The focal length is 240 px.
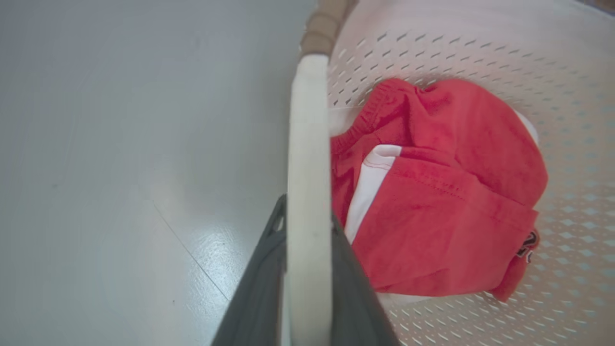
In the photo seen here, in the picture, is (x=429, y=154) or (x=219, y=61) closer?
(x=429, y=154)

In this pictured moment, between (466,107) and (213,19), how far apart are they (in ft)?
0.823

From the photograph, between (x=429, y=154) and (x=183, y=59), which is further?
(x=183, y=59)

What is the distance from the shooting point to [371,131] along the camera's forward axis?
0.609 feet

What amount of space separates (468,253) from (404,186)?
0.238 feet

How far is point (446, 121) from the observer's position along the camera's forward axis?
0.168 metres

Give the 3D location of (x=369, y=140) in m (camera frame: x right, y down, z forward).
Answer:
(0.050, -0.021, 0.179)

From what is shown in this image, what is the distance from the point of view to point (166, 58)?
0.240 meters

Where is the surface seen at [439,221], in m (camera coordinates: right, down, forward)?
(0.095, 0.039, 0.161)

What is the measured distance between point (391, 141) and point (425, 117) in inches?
1.15

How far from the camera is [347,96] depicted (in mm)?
186

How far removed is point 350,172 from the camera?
0.177 m

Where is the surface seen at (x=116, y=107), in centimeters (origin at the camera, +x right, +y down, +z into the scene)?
(-18.5, -5.9, 22.4)

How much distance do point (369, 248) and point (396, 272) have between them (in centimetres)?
2.5

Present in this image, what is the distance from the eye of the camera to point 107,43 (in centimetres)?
22.8

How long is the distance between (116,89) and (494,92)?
0.352m

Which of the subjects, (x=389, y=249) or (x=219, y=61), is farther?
(x=219, y=61)

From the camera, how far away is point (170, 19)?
0.780ft

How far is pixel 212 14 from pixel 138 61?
9.1cm

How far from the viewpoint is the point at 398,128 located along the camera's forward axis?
0.177 meters

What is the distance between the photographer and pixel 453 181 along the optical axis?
0.528 ft
